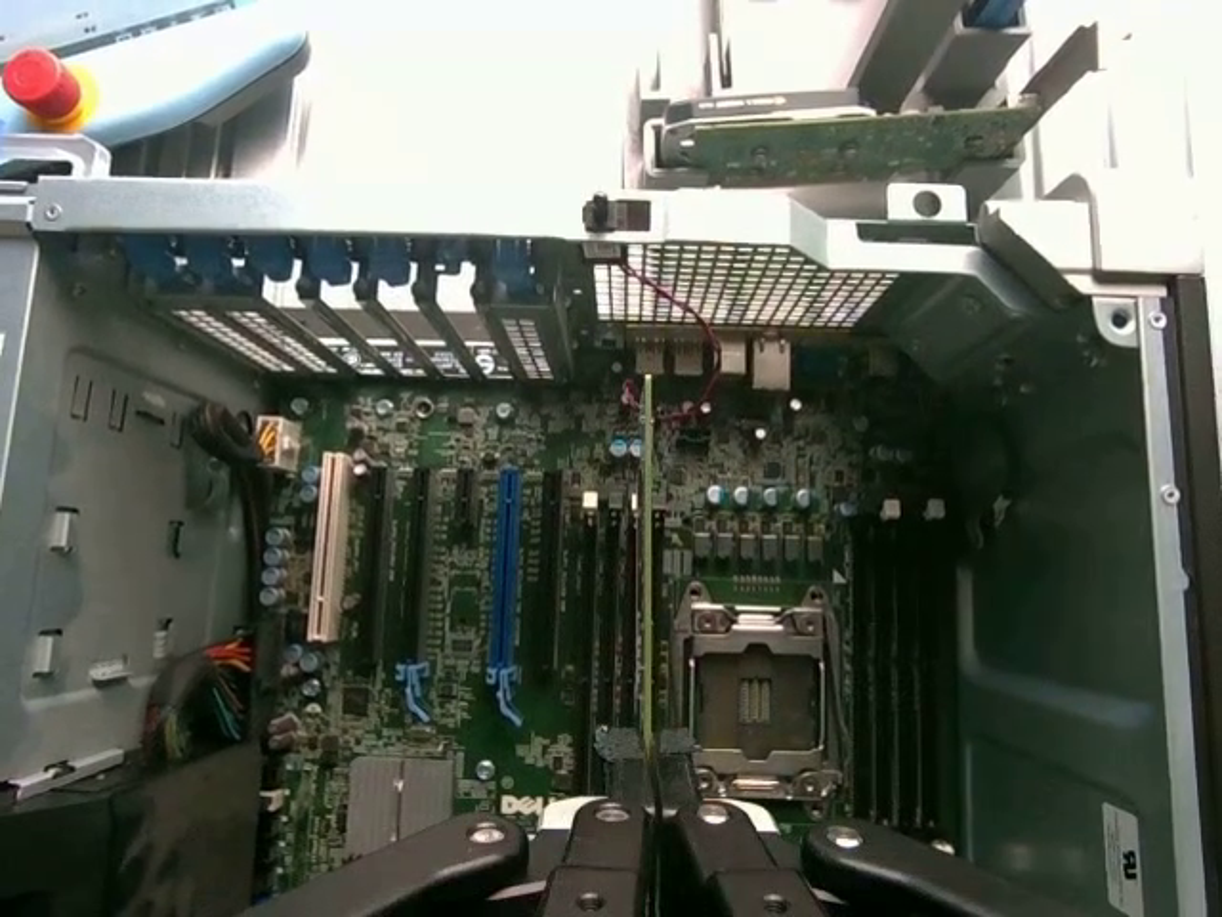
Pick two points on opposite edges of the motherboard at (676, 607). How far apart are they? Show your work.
True size ≈ 30.1 cm
Opposite edges: (285, 638), (938, 588)
Apparent size = sqrt((938 - 285)^2 + (638 - 588)^2) = 655 px
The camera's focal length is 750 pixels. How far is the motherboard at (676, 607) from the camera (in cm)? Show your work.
Distance = focal length * true size / apparent size = 750 * 30.1 / 655 = 34.5 cm
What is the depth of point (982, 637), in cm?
32.5
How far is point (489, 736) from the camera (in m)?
0.339
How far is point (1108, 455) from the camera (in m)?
0.239
